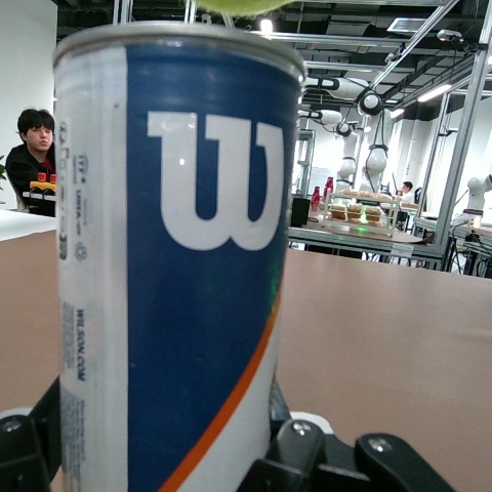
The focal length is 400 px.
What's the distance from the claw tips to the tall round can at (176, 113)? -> About 12.6cm straight-line.
